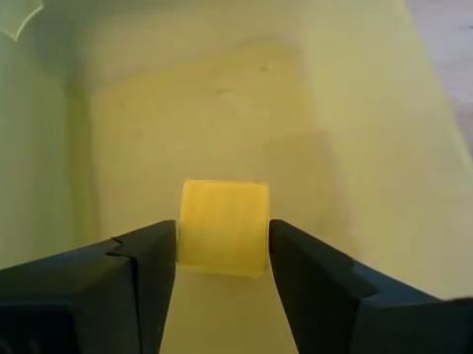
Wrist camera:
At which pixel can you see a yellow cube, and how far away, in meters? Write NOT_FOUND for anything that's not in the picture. [222, 225], 0.11 m
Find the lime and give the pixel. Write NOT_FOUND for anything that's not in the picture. NOT_FOUND
